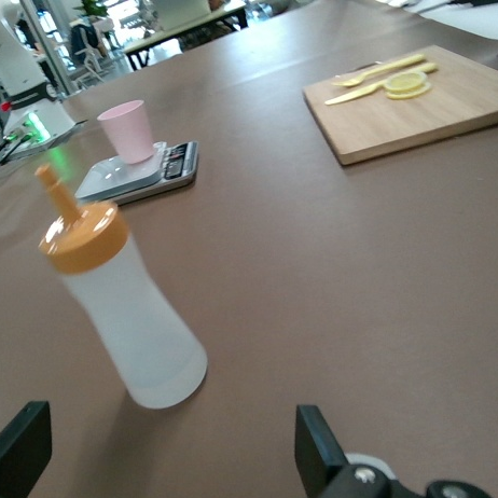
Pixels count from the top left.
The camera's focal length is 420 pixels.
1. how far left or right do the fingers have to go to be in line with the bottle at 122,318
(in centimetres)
4.2 cm left.
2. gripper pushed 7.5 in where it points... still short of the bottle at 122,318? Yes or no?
No.
